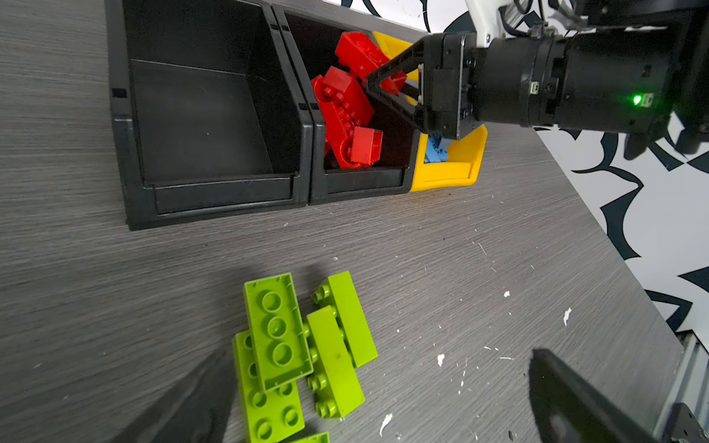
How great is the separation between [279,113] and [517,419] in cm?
34.9

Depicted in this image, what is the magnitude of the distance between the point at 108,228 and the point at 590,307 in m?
0.572

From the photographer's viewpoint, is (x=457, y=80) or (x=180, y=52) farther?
(x=180, y=52)

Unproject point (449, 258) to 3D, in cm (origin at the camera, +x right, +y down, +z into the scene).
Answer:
(11.2, 3.9, 35.0)

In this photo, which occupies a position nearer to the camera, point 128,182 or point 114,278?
point 128,182

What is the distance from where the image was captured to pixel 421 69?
228mm

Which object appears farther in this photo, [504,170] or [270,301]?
[504,170]

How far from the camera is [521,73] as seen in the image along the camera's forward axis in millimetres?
190

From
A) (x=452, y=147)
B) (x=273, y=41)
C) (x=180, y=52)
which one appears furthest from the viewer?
(x=452, y=147)

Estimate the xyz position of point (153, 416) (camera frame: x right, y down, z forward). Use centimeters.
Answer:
(-4.3, 3.9, 7.3)

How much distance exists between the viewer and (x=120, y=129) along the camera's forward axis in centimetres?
17.6

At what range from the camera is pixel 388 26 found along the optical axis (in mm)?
584

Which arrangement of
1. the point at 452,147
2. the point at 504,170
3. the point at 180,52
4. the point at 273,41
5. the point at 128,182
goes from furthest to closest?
the point at 504,170, the point at 452,147, the point at 180,52, the point at 273,41, the point at 128,182

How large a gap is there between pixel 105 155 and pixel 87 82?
0.232 feet

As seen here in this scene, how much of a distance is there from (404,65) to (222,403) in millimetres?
231

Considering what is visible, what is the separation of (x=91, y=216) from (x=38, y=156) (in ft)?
0.178

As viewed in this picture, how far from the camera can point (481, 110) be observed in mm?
219

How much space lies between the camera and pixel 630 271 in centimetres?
54.5

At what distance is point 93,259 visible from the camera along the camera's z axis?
0.212 metres

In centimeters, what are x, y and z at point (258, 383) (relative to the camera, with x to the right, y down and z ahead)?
(-5.8, 9.4, 20.4)

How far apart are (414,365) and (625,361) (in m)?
0.365

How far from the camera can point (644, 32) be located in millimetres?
155

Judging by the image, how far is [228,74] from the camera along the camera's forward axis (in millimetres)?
318
